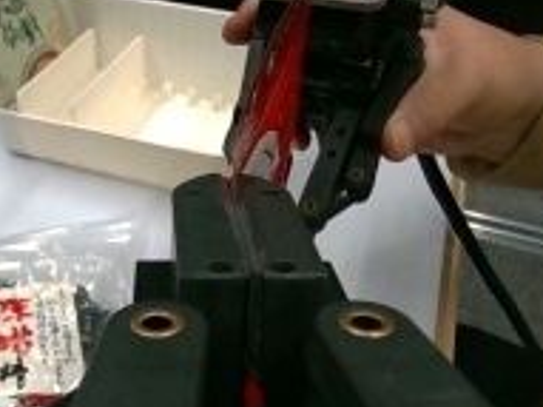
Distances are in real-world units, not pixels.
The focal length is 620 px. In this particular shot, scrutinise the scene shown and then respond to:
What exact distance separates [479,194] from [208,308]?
5.445 ft

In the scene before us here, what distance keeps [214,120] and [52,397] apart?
312mm

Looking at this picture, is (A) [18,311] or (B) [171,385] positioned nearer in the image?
(B) [171,385]

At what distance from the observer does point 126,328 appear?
0.075 m

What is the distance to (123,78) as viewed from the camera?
531 millimetres

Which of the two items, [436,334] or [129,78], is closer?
[436,334]

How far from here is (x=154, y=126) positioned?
1.813 ft

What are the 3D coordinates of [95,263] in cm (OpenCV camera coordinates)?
(-12.3, 4.1, 41.8)

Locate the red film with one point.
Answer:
(280,101)

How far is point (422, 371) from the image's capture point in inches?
2.74

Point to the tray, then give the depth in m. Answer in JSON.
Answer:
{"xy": [126, 101], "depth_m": 0.542}

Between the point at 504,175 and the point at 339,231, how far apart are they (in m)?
0.144

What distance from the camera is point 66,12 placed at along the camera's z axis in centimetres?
55.2

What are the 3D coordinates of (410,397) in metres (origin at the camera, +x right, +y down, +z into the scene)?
(0.014, 0.020, 0.065)

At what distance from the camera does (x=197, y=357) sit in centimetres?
7.1

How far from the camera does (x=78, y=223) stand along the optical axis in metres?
0.447

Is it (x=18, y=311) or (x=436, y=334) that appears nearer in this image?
(x=18, y=311)

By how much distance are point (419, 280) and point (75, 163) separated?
280 mm

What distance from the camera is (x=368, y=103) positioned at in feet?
0.848
